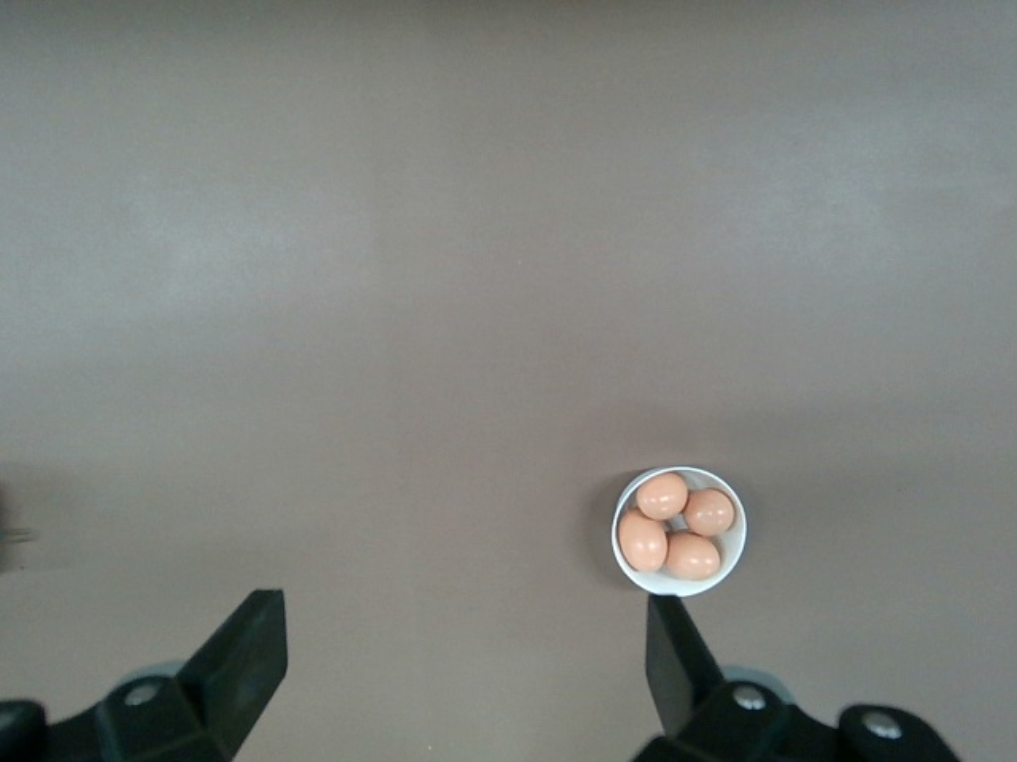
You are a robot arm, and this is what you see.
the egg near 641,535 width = 0.04 m.
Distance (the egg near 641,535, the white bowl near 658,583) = 0.05 m.
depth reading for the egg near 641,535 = 0.53 m.
